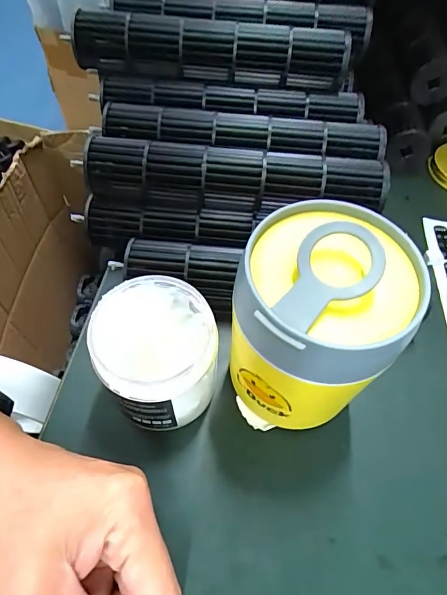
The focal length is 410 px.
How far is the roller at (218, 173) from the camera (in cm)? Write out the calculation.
Endpoints: (82, 165), (387, 193)
True span ≈ 24.1 cm
Span in the image = √((387 − 82)² + (193 − 165)²) = 306 px
Distance = focal length × true span ÷ span in the image = 410 × 24.1 ÷ 306 = 32.3 cm
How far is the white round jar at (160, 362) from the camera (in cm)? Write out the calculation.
Endpoints: (153, 275), (153, 431)
True span ≈ 9.8 cm
Span in the image = 431 − 275 = 156 px
Distance = focal length × true span ÷ span in the image = 410 × 9.8 ÷ 156 = 25.8 cm
